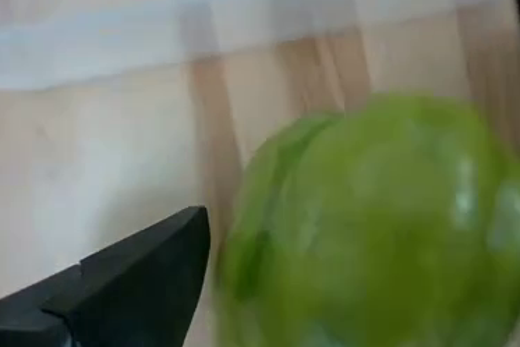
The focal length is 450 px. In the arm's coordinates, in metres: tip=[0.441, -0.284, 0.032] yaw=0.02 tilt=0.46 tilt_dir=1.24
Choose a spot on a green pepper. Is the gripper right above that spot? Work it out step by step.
Green pepper: pixel (378, 245)
Going straight down, the gripper lands at: (368, 229)
Error right in the picture ≈ -0.004 m
Error up in the picture ≈ -0.001 m
Picture right, in the arm's axes = (cos(yaw), sin(yaw)) = (cos(0.02), sin(0.02)) = (1.000, 0.020)
Picture up, in the arm's axes = (-sin(yaw), cos(yaw)) = (-0.020, 1.000)
Move = error right × picture right + error up × picture up = -0.004 × (1.000, 0.020) + (-0.001) × (-0.020, 1.000) = (-0.004, -0.001) m
Goal = tip + move = (0.441, -0.284) + (-0.004, -0.001) = (0.437, -0.285) m
Distance to move = √((-0.004)² + (-0.001)²) = 0.004 m
Lined up (within 0.02 m)? 0.004 < 0.02, so yes
